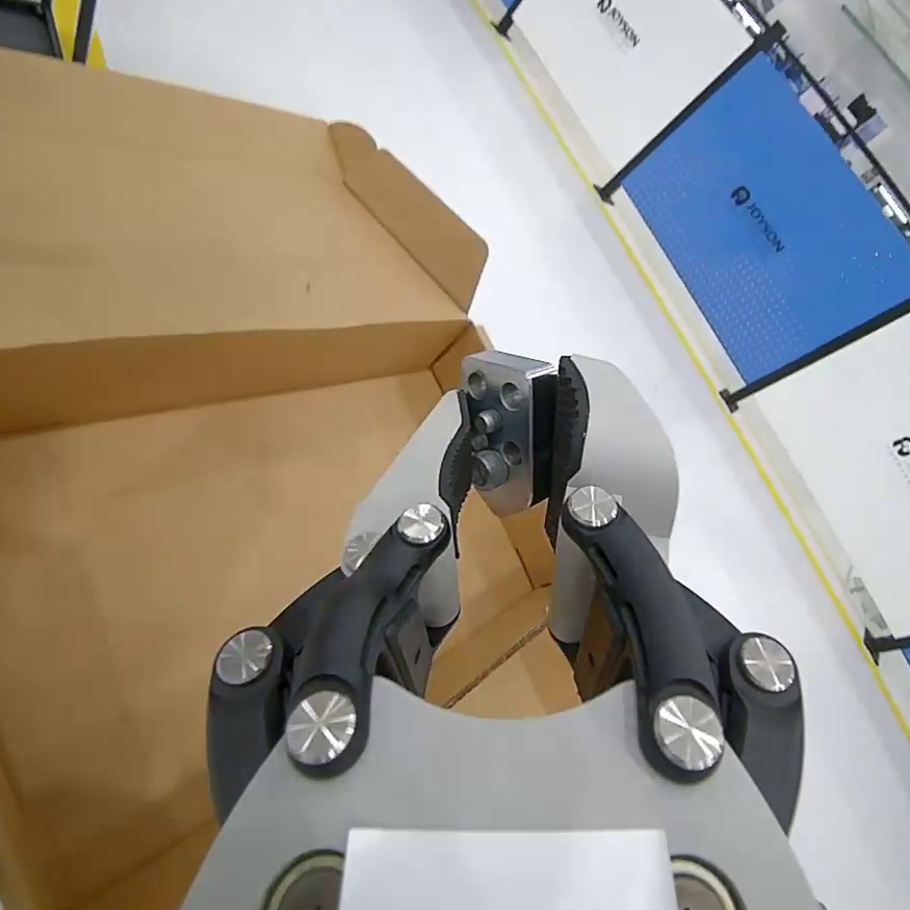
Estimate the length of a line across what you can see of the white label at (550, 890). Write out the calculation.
Physical span: about 3.3 cm
Opposite edges: (342, 890), (673, 890)
Apparent span = 673 - 342 = 331 px
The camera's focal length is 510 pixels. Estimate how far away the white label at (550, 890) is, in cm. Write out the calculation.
Depth = focal length * physical span / apparent span = 510 * 3.3 / 331 = 5.1 cm
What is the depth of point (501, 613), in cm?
36.8
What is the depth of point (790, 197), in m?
2.458
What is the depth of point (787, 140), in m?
2.421
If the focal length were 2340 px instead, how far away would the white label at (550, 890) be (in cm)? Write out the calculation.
Depth = focal length * physical span / apparent span = 2340 * 3.3 / 331 = 23.3 cm
